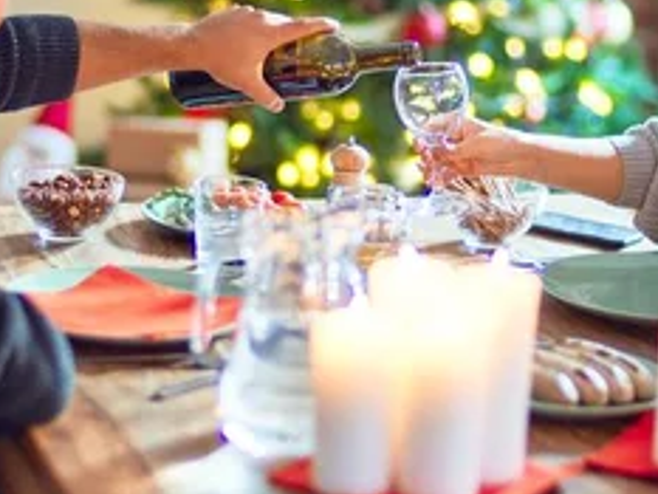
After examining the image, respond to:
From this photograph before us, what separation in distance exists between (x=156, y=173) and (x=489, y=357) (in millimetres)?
2287

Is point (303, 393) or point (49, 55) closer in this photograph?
point (303, 393)

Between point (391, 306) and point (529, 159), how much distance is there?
843mm

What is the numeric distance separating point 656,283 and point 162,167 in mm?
1739

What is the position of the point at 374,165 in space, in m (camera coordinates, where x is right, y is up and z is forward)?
(0.09, 0.17, 4.40)

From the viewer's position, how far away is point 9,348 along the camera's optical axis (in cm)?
169

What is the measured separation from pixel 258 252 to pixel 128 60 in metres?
0.80

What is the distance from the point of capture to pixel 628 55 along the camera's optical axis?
187 inches

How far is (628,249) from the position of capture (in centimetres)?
243

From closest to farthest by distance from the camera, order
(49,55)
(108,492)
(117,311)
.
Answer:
(108,492)
(117,311)
(49,55)

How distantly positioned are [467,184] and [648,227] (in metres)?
0.24

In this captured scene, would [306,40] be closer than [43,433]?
No

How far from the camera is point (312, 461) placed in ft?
5.45

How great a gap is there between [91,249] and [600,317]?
569mm

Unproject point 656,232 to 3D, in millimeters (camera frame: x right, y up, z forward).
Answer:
(374, 16, 2458)

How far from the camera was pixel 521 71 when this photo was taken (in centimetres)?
444

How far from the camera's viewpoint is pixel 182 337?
1972 mm

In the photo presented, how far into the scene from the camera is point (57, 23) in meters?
2.44

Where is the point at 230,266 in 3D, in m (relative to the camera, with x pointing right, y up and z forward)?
(-0.10, -0.02, 2.23)

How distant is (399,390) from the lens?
5.25ft

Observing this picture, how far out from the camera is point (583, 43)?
4531mm

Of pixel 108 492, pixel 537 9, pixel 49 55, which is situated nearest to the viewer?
pixel 108 492

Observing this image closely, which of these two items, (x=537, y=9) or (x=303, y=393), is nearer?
(x=303, y=393)
